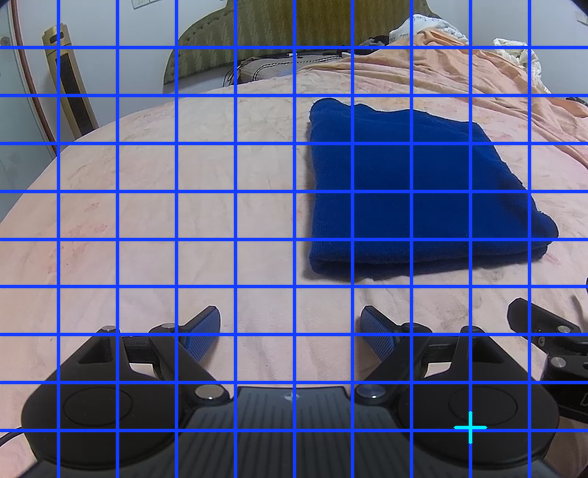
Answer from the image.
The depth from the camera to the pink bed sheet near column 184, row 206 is 25.8 centimeters.
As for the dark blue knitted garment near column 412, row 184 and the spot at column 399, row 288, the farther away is the dark blue knitted garment near column 412, row 184.
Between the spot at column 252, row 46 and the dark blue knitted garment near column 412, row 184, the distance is 141.3 centimeters.
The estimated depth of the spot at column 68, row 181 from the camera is 37.5 centimeters.
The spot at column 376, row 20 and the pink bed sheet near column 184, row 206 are 179.8 centimeters apart.
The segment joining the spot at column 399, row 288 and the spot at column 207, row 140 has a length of 33.5 centimeters.
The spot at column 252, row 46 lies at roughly 116.4 centimeters from the camera.
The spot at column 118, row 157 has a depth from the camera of 39.2 centimeters.
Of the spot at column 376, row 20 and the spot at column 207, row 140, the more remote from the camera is the spot at column 376, row 20.
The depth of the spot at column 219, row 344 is 15.1 centimeters.
